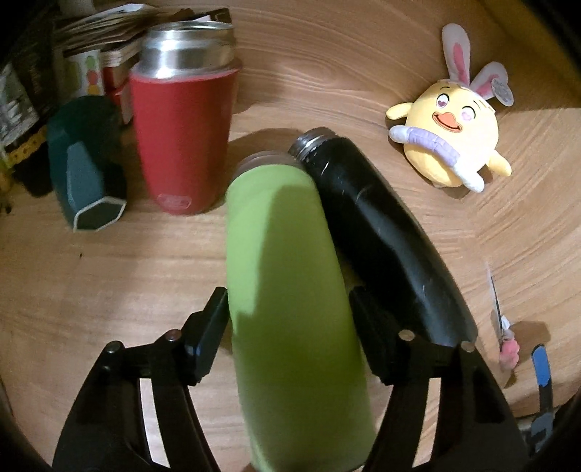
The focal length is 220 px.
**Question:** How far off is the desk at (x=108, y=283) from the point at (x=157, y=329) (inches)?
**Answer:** About 1.9 inches apart.

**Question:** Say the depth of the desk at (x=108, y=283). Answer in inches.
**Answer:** Maybe 4.4 inches.

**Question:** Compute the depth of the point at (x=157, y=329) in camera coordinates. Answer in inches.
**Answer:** I'd say 4.4 inches.

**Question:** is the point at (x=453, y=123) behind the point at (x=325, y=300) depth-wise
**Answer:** yes

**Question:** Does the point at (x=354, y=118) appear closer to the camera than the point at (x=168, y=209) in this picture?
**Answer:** no

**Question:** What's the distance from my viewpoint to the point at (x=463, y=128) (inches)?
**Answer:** That's 8.3 inches.

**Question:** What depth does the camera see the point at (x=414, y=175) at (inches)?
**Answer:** The camera is 12.1 inches from the point at (x=414, y=175).

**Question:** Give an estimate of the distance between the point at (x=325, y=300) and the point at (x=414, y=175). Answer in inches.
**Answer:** Best guess: 12.0 inches.

